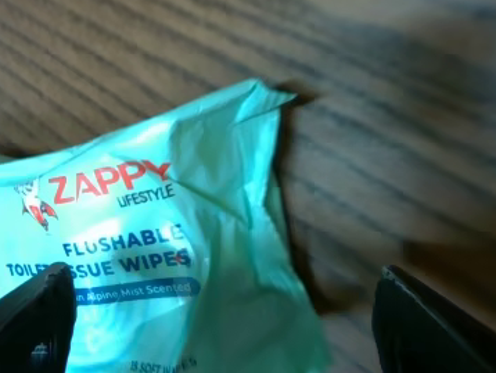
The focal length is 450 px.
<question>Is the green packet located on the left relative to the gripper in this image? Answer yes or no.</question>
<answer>yes</answer>
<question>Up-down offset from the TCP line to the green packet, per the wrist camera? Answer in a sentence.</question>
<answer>Relative to where the jaws point in the wrist view, the green packet is 1.2 cm up.</answer>
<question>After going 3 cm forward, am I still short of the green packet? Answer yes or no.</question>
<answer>no</answer>
